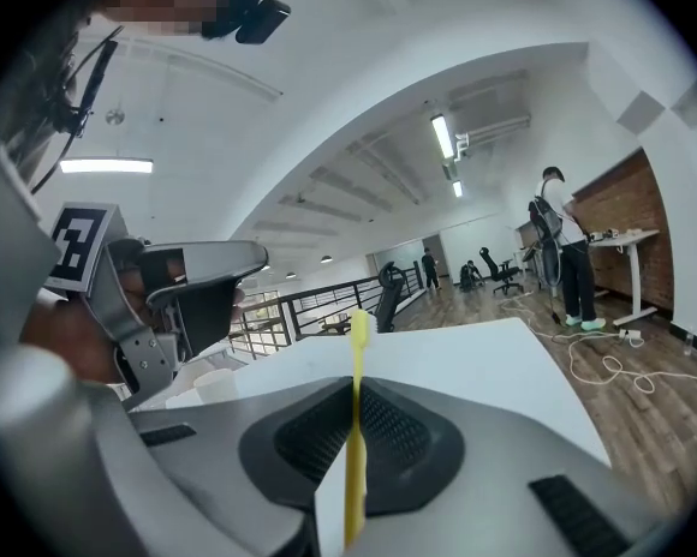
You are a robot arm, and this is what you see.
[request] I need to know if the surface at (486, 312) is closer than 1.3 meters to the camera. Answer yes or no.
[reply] no
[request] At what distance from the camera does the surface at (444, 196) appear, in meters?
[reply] 4.634
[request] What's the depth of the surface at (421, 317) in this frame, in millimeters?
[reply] 3056
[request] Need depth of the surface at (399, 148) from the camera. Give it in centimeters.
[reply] 289.9
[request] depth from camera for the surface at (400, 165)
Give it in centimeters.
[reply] 344.0
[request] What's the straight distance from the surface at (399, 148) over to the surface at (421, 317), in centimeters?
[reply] 317.4
